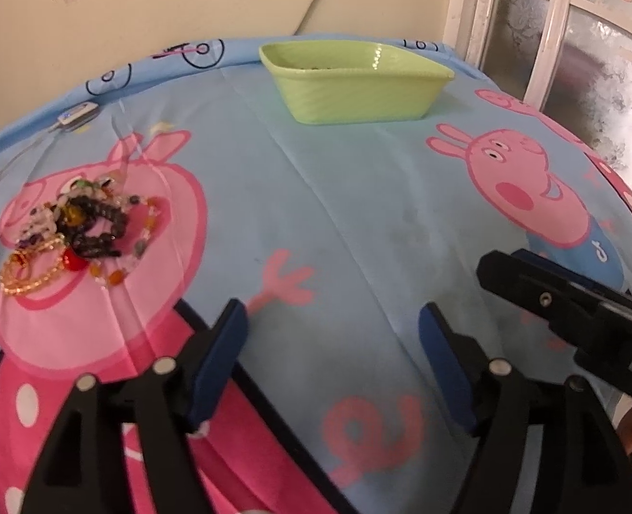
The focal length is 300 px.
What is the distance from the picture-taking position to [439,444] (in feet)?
0.289

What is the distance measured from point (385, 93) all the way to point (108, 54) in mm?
430

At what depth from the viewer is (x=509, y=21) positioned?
0.380 meters

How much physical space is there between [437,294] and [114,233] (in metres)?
0.174

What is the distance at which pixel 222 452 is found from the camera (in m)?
0.085

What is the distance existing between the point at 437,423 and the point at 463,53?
0.751m

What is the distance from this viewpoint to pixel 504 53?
1.451 ft

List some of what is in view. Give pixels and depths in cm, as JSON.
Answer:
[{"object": "light green basket", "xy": [356, 82], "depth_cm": 19.7}, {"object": "bench", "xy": [352, 231], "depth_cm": 15.6}]

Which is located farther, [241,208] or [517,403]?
[241,208]

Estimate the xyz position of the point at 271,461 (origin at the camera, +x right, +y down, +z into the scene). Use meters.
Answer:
(-0.016, 0.071, 0.085)

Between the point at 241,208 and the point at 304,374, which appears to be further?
the point at 241,208

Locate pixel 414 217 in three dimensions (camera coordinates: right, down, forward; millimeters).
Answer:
(57, -23, 165)

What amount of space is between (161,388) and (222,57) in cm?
46.3

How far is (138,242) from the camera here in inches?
5.71

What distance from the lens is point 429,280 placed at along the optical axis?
13.7cm

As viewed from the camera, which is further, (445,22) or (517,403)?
(445,22)

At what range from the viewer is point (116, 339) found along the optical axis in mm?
108

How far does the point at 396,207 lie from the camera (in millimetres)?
169
